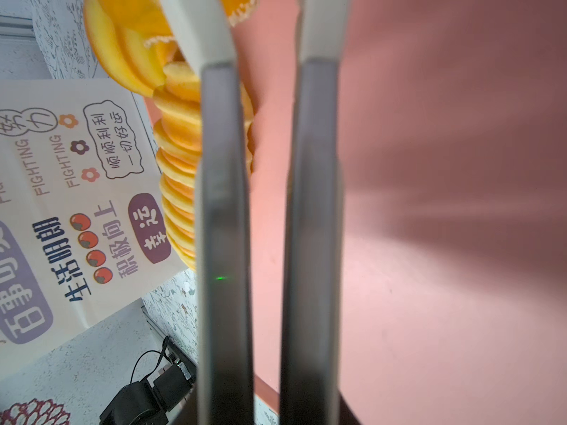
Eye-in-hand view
Find which of pixel column 538, row 86 and the ridged roll seen at column 178, row 165 lies farther from the camera.

The ridged roll seen at column 178, row 165 is the more distant one.

I want to know how far pixel column 174, row 71 is from the camera. Round it.

I'd say 12 centimeters.

i need the depth for pixel column 445, row 39
Round it.

Depth: 7 centimeters.

does pixel column 57, row 355 sit further than 130 centimeters away from the lens
(yes/no)

No.

Given 4.6 centimeters, is pixel column 431, row 114 nearer the camera than that? (yes/no)

No.

How much distance separates the camera from pixel column 4, row 306? Round it.

Maybe 16 centimeters.

Estimate, in the real 3D scene, the distance from pixel column 4, row 306 to the ridged roll seen at column 178, row 165. Round it.

Just about 17 centimeters.

